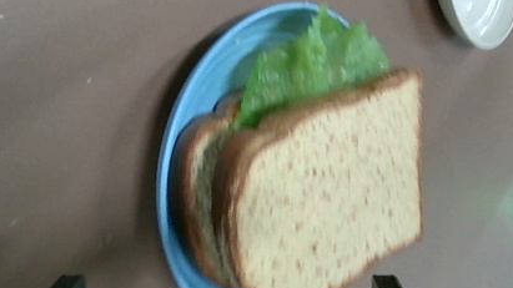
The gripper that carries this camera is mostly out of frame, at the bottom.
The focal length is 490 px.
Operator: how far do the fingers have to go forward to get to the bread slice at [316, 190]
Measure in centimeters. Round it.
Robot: 10 centimeters
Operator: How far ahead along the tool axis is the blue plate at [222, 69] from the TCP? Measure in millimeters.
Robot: 116 millimeters
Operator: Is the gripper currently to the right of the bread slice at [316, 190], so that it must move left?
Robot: No
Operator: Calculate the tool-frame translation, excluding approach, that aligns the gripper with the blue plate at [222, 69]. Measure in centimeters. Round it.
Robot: 1 centimeter to the left, 7 centimeters up
